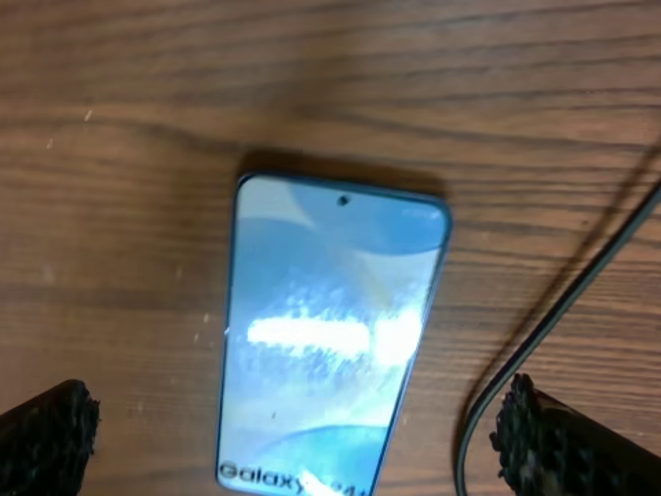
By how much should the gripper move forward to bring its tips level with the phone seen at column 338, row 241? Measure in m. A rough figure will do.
0.07

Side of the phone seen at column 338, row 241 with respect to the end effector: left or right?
right

